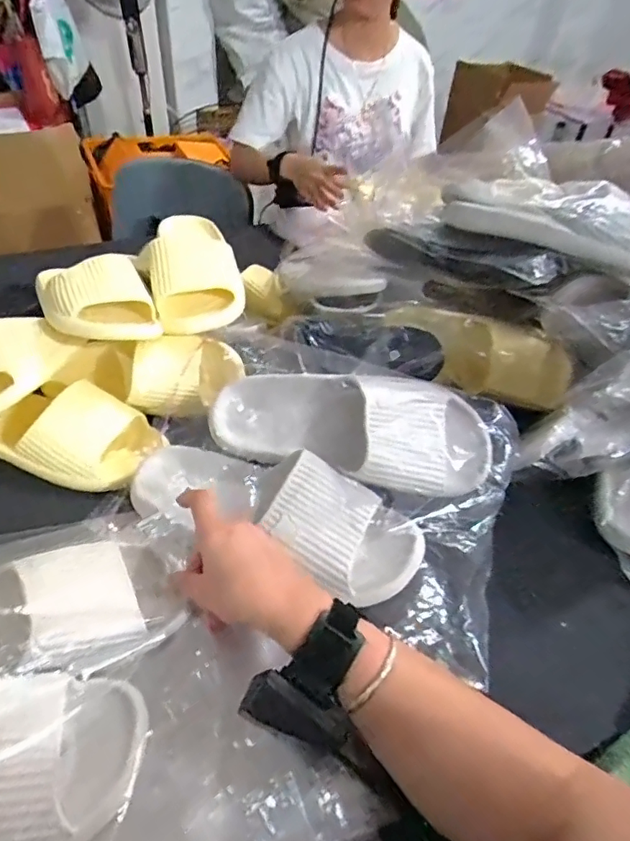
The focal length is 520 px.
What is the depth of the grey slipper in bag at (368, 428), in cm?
51.1
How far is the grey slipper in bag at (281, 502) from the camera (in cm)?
48.8
